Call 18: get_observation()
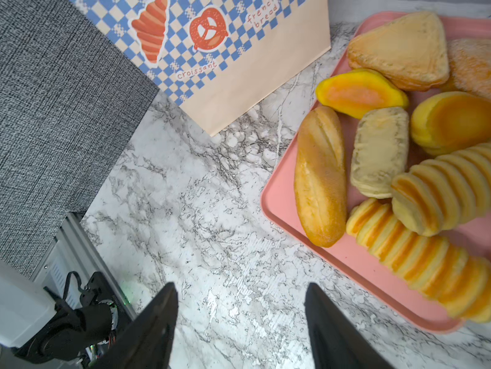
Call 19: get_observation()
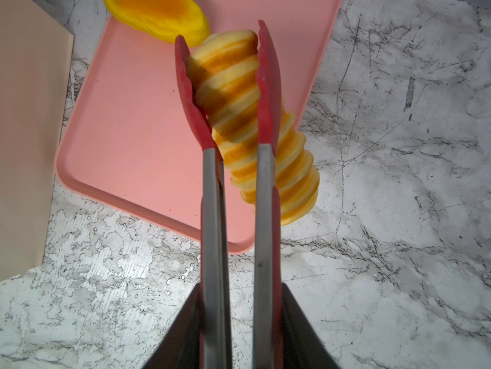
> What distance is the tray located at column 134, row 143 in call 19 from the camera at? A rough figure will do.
approximately 0.26 m
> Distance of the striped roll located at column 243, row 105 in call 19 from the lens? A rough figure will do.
approximately 0.10 m
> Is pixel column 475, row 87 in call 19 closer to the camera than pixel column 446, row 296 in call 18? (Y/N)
N
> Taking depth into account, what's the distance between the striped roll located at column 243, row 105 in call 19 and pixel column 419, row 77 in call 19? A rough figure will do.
approximately 0.32 m
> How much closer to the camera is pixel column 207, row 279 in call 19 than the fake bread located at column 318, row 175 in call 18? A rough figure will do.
0.20 m
